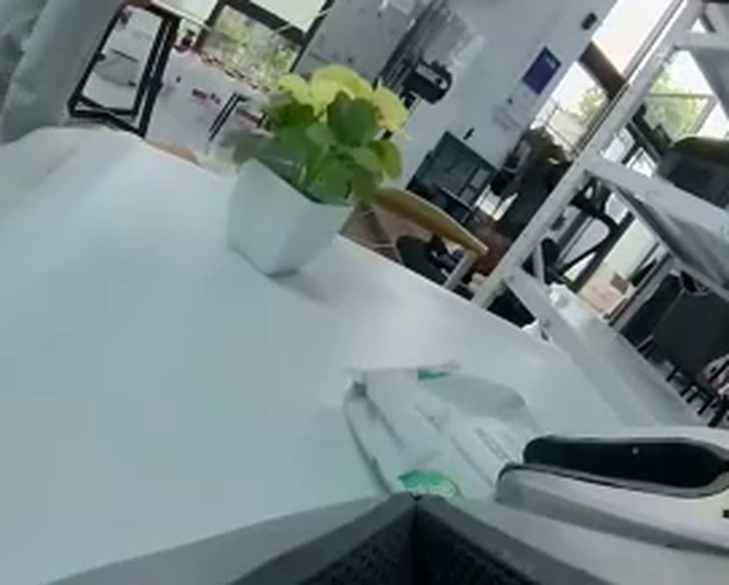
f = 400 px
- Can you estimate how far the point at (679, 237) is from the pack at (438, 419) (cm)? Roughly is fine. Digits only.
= 106
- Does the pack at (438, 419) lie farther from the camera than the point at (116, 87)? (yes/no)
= no
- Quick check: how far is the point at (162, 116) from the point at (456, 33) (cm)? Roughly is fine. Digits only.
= 266
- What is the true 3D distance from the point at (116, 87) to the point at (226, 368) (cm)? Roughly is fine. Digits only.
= 363
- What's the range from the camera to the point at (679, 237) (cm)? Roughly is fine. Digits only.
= 88
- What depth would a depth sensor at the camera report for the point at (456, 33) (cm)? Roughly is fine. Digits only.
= 335
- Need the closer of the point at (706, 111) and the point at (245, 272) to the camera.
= point at (245, 272)
